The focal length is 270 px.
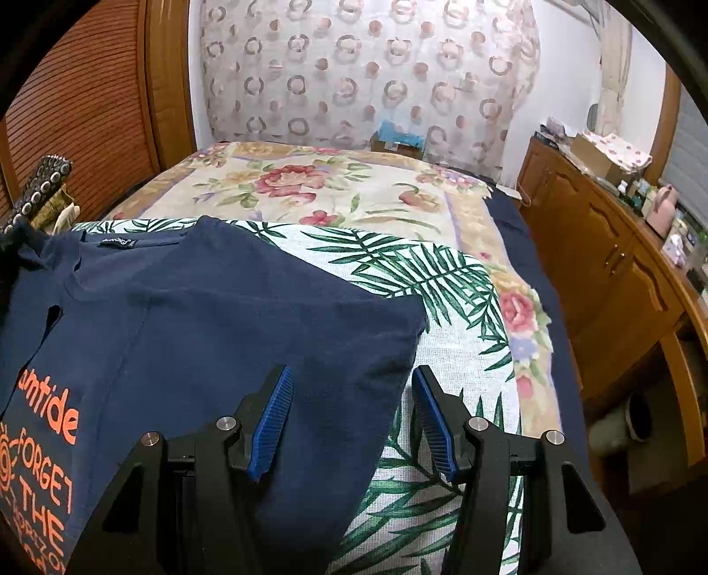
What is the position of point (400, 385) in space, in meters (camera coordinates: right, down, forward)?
(0.022, 0.038, 0.124)

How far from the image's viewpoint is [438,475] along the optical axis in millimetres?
104

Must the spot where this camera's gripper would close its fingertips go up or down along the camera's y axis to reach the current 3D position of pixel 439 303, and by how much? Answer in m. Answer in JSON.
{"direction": "up", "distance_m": 0.037}

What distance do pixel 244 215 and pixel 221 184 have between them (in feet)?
0.902

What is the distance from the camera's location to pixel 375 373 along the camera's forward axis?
4.90 inches

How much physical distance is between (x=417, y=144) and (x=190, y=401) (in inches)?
68.34

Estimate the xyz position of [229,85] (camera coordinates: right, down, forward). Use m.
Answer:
(-0.892, -1.565, 1.358)

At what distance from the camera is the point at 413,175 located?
98.7cm

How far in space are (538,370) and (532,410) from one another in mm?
94

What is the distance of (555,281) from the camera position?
3.769 feet

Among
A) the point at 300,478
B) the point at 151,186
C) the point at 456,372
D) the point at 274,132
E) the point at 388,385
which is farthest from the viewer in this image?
the point at 274,132

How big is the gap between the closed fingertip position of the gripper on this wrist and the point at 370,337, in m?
0.024

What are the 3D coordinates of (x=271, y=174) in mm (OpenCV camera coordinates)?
(-303, -475, 911)

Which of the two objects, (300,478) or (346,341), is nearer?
(300,478)

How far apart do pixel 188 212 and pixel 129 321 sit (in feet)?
2.450

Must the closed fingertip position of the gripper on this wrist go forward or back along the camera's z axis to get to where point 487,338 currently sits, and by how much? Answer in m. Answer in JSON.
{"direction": "forward", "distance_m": 0.030}

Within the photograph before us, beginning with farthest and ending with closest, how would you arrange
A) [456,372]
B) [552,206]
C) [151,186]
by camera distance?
1. [552,206]
2. [151,186]
3. [456,372]

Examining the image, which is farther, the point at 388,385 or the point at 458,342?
the point at 458,342

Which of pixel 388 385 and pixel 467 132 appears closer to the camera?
pixel 388 385

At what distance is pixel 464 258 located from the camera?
0.209 metres

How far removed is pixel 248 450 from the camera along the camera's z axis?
0.066m

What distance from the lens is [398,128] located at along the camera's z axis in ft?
4.959

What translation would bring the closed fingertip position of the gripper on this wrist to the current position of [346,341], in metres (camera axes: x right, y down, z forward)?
(-0.005, -0.017, 0.010)

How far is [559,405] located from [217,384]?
0.571 meters

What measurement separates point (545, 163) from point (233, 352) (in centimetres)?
184.7

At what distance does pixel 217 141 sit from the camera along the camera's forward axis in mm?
1724

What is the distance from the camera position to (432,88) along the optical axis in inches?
49.80
